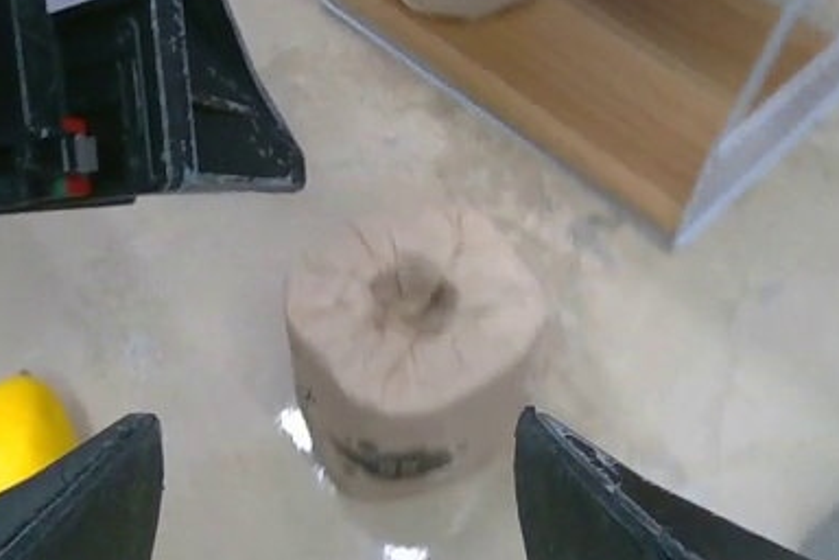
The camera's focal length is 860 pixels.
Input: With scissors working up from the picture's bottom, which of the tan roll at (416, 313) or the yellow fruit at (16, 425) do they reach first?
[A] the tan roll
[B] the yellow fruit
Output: [B]
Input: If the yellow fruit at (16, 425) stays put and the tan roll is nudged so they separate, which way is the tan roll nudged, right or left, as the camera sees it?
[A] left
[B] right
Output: [B]
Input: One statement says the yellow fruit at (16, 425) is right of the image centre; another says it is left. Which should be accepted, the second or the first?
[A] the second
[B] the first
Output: [A]
